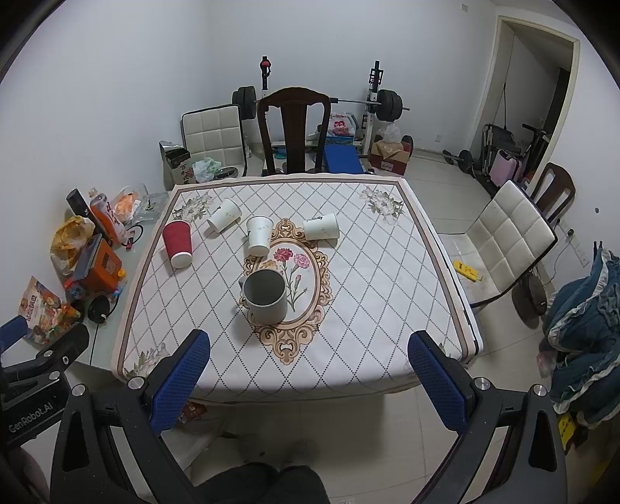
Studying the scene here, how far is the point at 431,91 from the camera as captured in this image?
1900 millimetres

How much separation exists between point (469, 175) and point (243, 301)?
3.23 m

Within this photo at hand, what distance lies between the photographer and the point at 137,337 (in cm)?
46.9

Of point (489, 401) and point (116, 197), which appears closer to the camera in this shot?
point (489, 401)

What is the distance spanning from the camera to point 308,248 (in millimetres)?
647

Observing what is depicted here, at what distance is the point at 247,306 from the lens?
1.767ft

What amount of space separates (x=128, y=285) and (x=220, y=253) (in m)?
0.31

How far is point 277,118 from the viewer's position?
7.137 feet

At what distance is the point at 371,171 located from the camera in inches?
84.70

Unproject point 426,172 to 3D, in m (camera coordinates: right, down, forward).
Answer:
(1.354, -1.043, 2.360)

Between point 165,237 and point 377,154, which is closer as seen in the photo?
point 165,237

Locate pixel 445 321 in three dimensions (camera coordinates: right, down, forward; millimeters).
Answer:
(346, 145, 518)

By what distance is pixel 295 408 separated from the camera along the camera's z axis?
1001 mm

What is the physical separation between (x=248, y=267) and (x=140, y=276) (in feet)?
1.12

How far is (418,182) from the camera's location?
220.3 centimetres

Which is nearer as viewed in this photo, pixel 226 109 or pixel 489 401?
pixel 489 401

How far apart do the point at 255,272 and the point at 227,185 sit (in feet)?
1.65

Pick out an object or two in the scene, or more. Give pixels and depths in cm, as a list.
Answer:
- red ribbed paper cup (177,243): 56.8 cm
- grey-white mug (266,297): 48.2 cm
- white paper cup (259,235): 59.5 cm
- patterned tablecloth (368,291): 56.9 cm
- white padded chair (512,240): 82.2 cm
